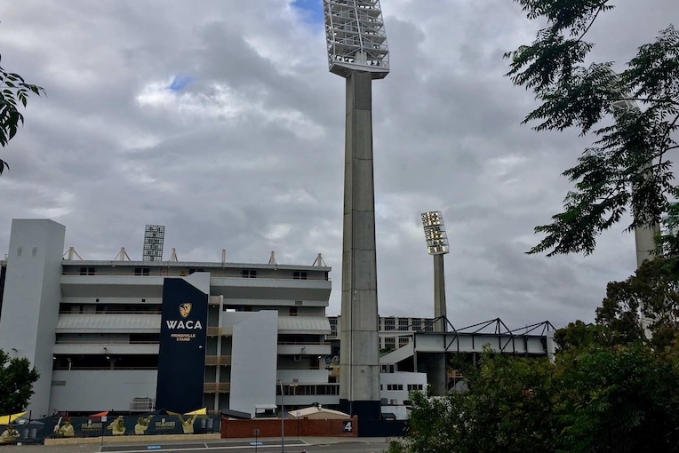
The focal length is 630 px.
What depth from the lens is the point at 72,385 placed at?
71.2 meters

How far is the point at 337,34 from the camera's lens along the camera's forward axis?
7177cm

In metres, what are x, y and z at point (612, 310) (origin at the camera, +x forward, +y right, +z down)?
(47.02, 20.35, 6.26)

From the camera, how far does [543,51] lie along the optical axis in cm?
1249

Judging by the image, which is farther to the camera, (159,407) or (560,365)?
(159,407)

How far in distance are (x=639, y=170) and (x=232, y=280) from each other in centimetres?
6811

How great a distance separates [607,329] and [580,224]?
90.8 ft

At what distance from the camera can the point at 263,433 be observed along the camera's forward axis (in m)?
57.9

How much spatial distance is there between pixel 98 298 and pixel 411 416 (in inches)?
2755

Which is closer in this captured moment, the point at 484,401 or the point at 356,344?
the point at 484,401

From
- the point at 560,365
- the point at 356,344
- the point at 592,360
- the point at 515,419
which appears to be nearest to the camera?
the point at 592,360

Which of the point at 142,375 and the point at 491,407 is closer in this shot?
the point at 491,407

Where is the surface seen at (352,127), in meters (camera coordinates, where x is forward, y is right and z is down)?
(66.40, 1.36, -10.47)

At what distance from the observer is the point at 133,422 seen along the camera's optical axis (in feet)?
181

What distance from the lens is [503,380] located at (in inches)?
537

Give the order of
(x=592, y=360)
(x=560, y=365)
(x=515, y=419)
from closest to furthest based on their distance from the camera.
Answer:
(x=592, y=360), (x=515, y=419), (x=560, y=365)

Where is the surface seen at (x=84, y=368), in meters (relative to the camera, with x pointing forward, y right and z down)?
(75.74, -30.73, 17.10)

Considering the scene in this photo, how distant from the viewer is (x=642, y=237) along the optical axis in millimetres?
65169

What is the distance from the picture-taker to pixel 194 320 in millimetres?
69252

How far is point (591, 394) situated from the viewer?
10.1 metres

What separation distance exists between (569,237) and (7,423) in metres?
55.3

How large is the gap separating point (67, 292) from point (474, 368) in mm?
71667

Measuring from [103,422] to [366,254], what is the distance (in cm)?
2861
